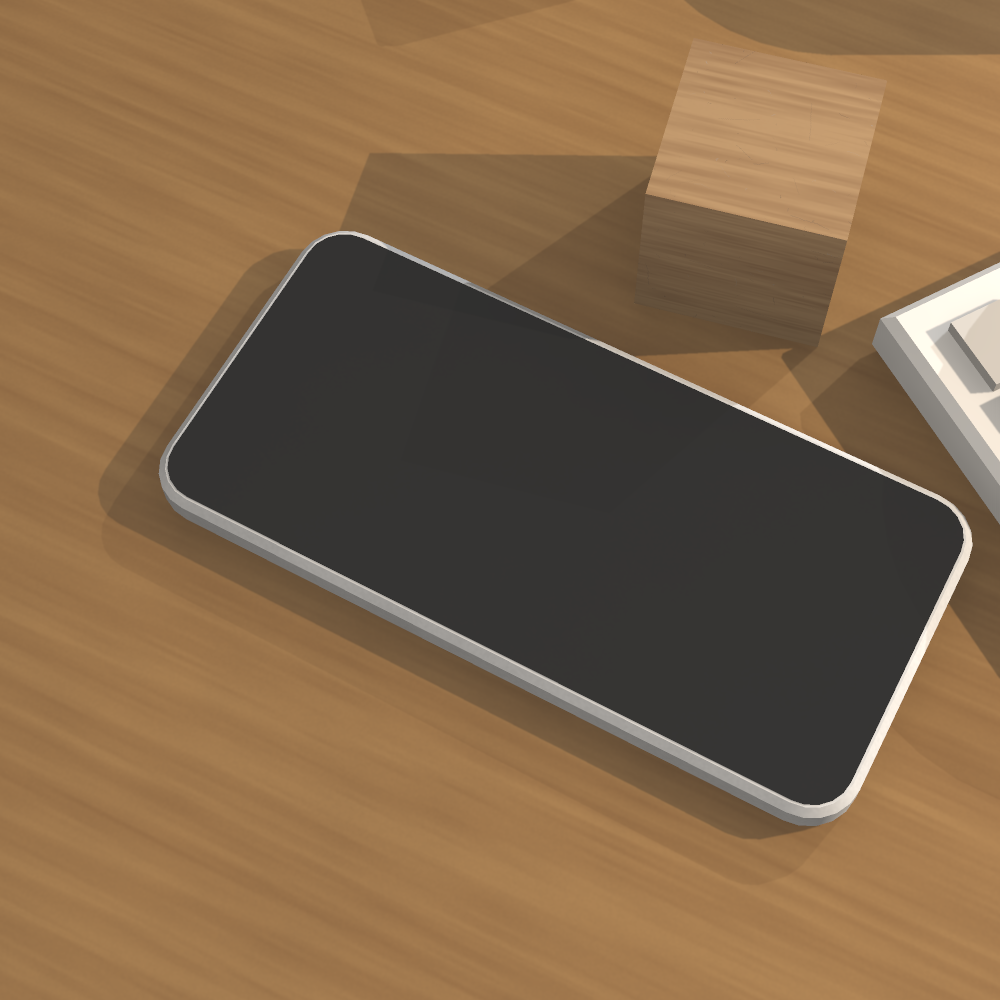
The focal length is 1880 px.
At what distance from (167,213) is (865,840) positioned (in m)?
0.197

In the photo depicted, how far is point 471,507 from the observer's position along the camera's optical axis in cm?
36.7

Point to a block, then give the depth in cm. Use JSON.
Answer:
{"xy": [755, 190], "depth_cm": 36.1}

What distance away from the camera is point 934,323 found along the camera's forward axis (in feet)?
1.239

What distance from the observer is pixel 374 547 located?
0.363 metres

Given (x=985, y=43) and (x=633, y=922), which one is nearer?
(x=633, y=922)

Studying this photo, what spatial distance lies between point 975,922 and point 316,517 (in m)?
0.144

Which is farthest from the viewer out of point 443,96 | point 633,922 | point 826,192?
point 443,96

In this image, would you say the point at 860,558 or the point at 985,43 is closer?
the point at 860,558

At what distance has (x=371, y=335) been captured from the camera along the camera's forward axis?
0.384 meters

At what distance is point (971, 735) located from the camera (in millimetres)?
354

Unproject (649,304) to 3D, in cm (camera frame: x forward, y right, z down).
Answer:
(39.5, 3.1, -4.1)

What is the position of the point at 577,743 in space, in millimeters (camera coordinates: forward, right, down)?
(354, 15, 46)

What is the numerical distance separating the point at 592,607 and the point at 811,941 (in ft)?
0.239

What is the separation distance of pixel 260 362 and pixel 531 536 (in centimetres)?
6.7

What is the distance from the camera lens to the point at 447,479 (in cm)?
36.9

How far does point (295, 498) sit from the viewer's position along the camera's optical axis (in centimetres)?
36.8

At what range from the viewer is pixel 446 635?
356 millimetres
